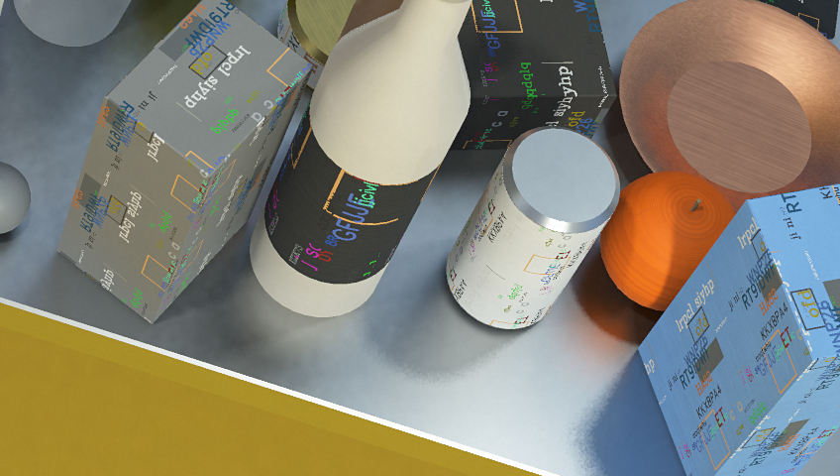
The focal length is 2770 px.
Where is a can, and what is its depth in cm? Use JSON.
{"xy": [532, 226], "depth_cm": 147.3}
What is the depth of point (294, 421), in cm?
254.9
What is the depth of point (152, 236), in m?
1.449
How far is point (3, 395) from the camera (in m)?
2.486
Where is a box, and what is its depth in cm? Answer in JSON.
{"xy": [181, 155], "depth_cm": 137.8}
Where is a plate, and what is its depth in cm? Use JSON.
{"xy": [735, 97], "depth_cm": 168.8}
